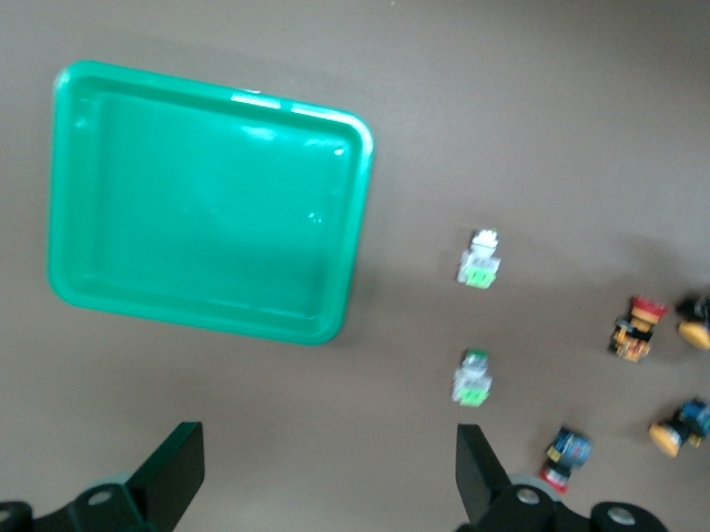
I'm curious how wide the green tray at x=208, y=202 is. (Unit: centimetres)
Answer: 33.2 cm
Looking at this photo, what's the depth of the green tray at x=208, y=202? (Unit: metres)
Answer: 0.491 m
